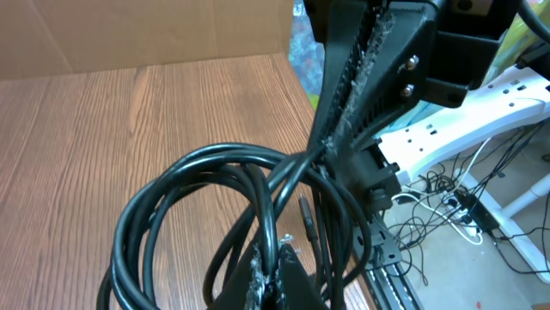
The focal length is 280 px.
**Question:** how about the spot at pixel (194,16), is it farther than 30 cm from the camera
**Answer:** yes

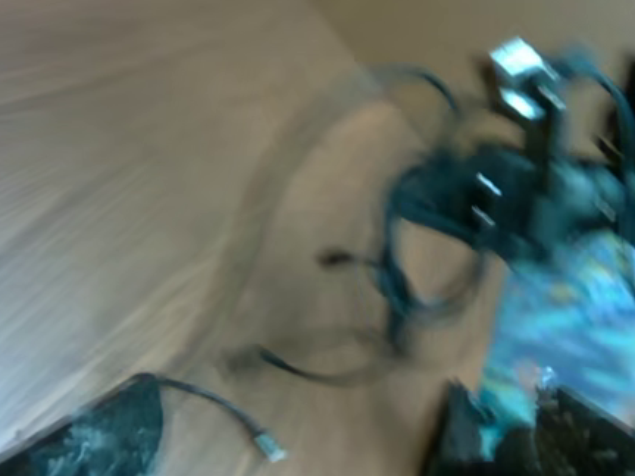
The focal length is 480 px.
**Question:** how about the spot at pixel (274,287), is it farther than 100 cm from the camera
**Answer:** no

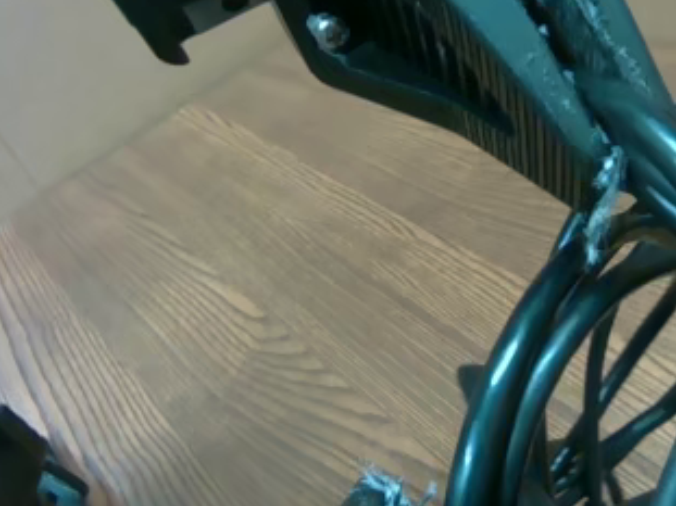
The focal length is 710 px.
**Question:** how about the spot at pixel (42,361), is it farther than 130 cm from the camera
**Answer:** no

